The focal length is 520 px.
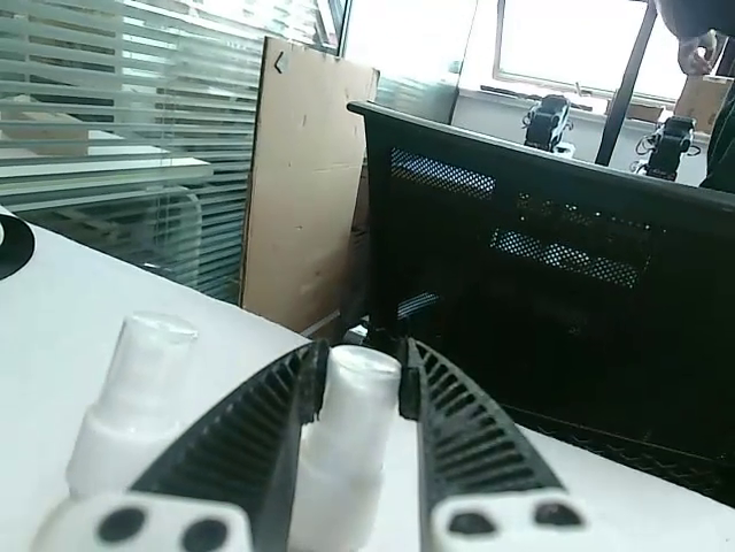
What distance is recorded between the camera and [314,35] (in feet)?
4.338

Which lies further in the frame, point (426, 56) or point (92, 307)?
point (426, 56)

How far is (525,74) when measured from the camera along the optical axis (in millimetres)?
2265

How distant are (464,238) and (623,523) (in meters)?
0.269

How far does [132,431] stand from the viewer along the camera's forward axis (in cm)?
12.7

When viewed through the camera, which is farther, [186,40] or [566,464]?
[186,40]

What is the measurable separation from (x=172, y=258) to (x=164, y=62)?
1.351ft

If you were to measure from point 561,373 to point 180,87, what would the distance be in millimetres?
919

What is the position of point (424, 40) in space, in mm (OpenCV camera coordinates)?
(166, -810, 1788)

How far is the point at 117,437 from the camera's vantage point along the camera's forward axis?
126mm

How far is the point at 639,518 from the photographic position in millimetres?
347

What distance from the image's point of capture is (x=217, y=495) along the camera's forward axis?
82mm

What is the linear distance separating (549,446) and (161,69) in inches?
38.46

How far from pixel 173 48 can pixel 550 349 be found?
0.914m

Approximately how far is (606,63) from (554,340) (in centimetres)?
200.7

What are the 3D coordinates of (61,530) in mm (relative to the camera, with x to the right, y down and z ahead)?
(-43, 34, 70)

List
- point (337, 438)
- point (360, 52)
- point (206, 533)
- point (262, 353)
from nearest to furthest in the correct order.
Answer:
1. point (206, 533)
2. point (337, 438)
3. point (262, 353)
4. point (360, 52)

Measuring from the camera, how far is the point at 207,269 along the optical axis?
4.168 ft

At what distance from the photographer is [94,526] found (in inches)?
2.79

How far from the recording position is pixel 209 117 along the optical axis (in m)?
1.136

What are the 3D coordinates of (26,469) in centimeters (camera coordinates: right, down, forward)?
(-18.4, 10.2, 27.3)

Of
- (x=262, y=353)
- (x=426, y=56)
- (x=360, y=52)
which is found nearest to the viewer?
(x=262, y=353)
